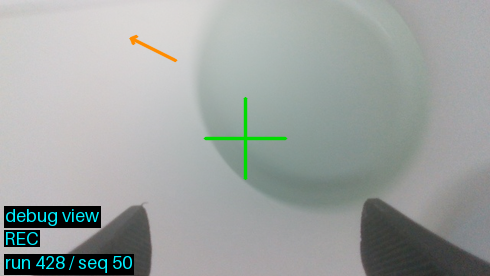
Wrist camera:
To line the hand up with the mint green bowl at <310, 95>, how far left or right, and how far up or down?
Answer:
right 5.1 centimetres, then up 0.2 centimetres
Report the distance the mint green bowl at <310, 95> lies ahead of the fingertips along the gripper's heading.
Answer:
18.1 centimetres
